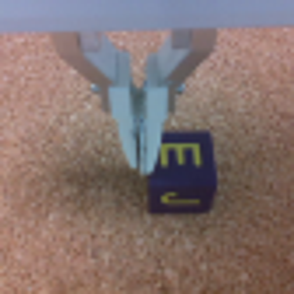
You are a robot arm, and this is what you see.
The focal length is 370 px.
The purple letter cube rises 0.036 m from the tabletop.
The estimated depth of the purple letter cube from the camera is 0.188 m.
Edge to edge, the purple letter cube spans 0.032 m.
